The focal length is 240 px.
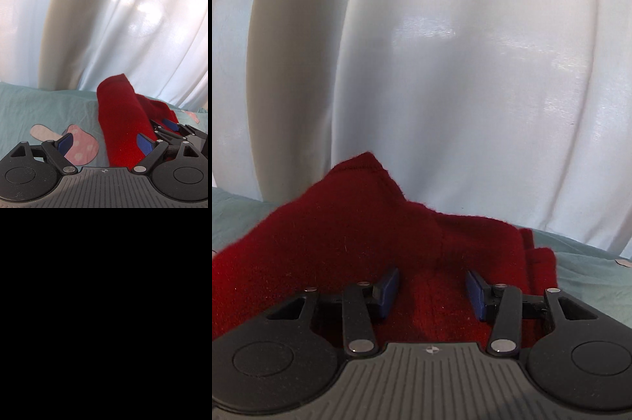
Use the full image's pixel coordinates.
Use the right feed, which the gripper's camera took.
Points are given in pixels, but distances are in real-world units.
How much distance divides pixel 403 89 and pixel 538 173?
0.675 ft

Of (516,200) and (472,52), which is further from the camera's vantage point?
(516,200)

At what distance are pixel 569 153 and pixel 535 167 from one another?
0.169ft

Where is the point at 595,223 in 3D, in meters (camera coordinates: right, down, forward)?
(0.270, 0.019, 0.305)

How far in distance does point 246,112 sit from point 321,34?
7.39 inches

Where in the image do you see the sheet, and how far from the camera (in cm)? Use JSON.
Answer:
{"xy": [607, 291], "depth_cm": 21.2}

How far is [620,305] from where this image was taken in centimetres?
18.9

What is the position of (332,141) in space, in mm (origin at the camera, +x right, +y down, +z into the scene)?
(-125, -97, 313)

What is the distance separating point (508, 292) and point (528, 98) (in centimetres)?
25.0

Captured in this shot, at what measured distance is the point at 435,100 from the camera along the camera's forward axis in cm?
27.4

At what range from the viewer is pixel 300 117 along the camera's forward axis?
12.05 inches

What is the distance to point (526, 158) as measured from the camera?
29.0 cm

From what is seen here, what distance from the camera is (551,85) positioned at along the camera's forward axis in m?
0.230

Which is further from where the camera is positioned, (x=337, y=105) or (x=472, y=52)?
(x=337, y=105)

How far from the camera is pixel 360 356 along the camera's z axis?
0.052 meters

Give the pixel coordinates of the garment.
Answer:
(332, 233)

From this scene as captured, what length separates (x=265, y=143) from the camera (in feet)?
1.032

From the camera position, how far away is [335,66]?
263 mm

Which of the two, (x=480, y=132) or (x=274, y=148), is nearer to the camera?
(x=480, y=132)
